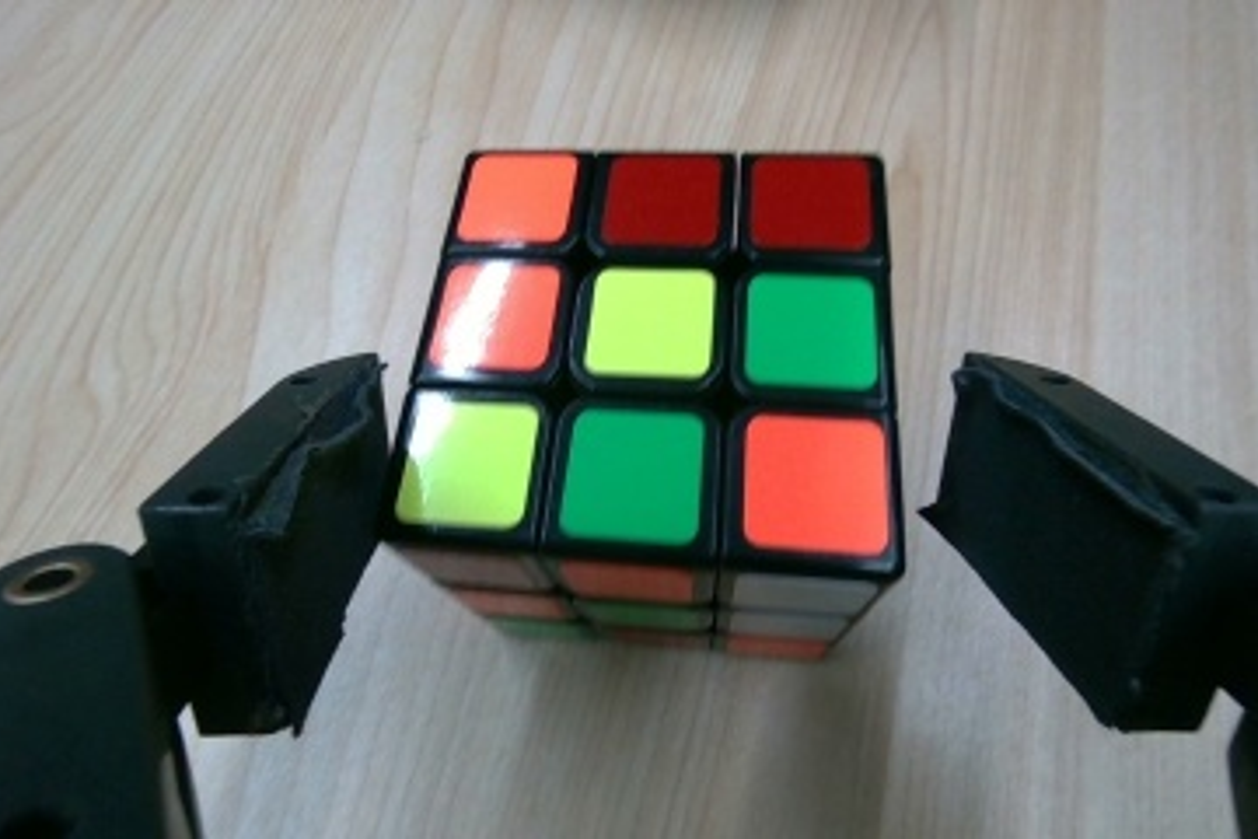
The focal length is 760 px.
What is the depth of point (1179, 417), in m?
0.136
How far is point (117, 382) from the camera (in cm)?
16.3
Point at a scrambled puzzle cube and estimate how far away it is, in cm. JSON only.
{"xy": [644, 470], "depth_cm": 7.6}
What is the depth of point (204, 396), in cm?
15.9
